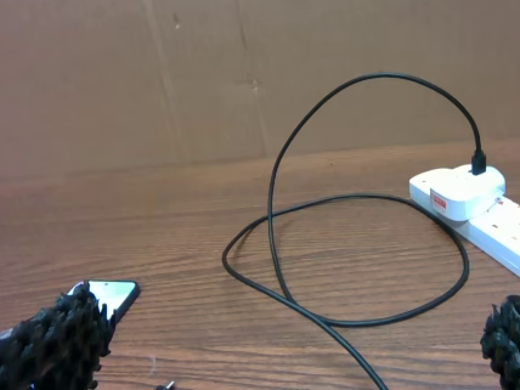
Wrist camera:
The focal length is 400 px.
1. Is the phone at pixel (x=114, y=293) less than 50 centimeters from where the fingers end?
Yes
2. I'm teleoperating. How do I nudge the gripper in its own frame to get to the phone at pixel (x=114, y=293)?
Left by 19.1 centimeters; down by 19.9 centimeters; forward by 22.6 centimeters
